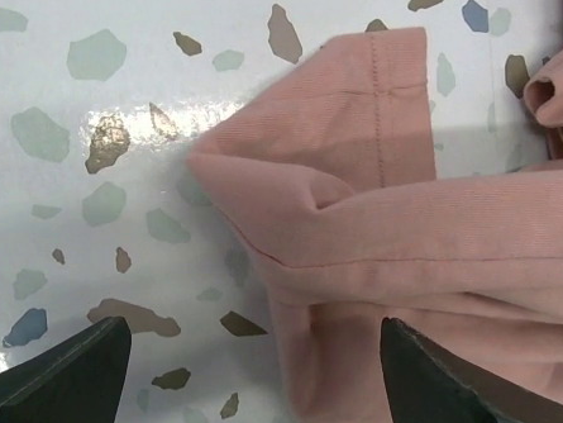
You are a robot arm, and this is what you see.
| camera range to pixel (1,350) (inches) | 6.0 |
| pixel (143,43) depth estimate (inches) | 6.5 |
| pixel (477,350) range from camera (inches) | 7.1 |
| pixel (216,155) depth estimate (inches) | 6.5 |
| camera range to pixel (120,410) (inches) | 6.5 |
